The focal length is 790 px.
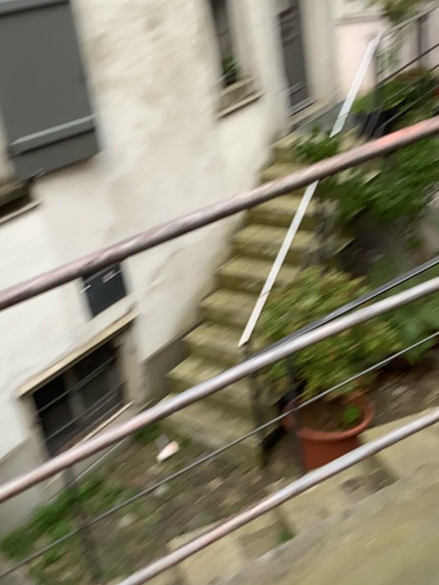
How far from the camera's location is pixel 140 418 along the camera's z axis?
142cm

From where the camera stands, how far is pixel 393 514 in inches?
75.3

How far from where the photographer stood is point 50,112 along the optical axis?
4916 millimetres

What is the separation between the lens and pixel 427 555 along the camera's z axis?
5.88ft

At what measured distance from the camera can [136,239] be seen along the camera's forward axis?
1387 millimetres

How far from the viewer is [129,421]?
1.42 m

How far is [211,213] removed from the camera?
54.7 inches

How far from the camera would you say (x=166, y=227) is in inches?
56.7

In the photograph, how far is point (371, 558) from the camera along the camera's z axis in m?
1.82
